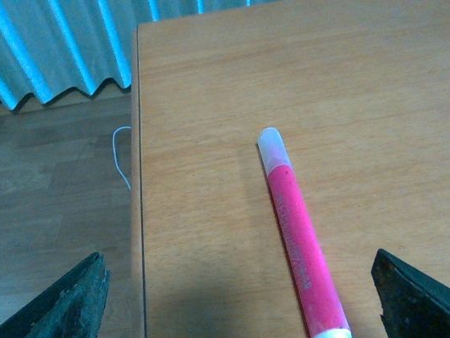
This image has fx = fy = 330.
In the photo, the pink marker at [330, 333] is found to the right of the gripper.
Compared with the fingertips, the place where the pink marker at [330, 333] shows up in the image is lower.
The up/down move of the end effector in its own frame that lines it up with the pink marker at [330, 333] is 4.0 centimeters down.
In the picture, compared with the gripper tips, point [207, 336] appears lower.
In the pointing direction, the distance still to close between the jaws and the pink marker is 0.7 centimeters.
